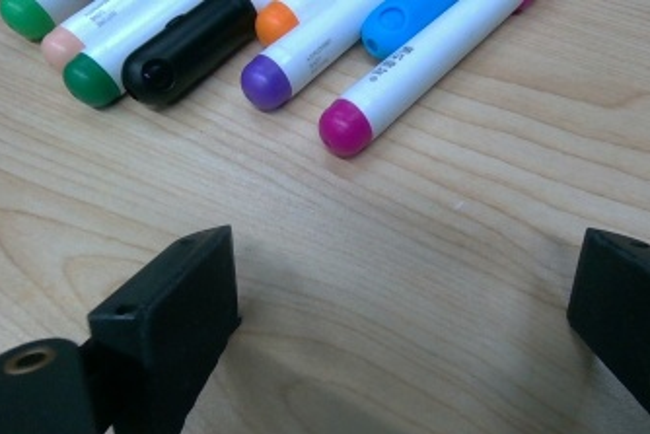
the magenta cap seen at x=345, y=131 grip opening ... 1.4 centimeters
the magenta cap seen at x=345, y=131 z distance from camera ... 11.4 centimeters
